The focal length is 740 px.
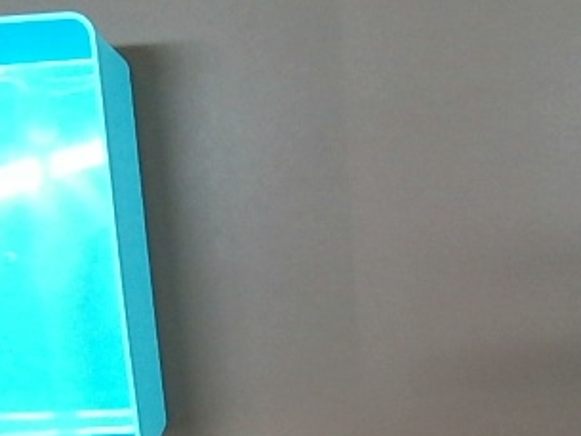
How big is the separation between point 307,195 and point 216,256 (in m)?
0.088

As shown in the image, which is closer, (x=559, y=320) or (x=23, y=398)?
(x=559, y=320)

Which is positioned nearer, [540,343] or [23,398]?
[540,343]

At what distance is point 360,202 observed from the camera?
23.03 inches

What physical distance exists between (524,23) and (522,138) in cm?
8.5

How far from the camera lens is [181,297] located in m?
0.601

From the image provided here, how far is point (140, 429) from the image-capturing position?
51.8 cm

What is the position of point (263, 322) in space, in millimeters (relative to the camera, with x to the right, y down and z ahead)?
(-21, 85, 596)

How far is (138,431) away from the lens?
51.2 cm

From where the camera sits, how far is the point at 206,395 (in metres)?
0.603

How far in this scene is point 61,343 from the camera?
0.612m

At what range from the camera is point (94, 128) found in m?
0.602

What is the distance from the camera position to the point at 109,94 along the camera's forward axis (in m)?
0.522

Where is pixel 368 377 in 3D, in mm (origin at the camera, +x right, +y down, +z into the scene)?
(64, 130, 590)

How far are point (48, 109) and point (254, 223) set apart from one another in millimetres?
181

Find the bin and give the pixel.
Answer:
(138, 235)

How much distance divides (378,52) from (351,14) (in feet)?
0.112
